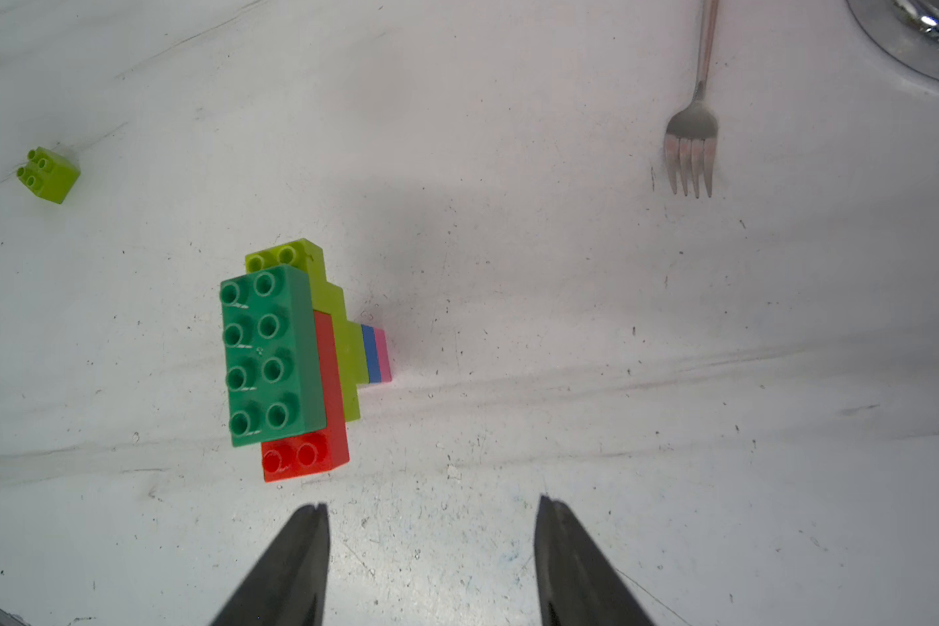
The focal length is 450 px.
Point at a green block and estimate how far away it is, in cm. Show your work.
Position in the image: (267, 310)
Endpoints: (225, 359), (317, 349)
Size in pixels = √((317 − 225)² + (359 − 349)²) = 93 px
Physical size ≈ 3.6 cm
Distance from the camera = focal length × physical size ÷ size in pixels = 450 × 3.6 ÷ 93 = 17.4 cm
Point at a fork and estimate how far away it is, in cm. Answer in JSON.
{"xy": [691, 128], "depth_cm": 26.4}
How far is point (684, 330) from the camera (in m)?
0.248
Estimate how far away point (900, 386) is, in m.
0.220
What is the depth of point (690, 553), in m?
0.229
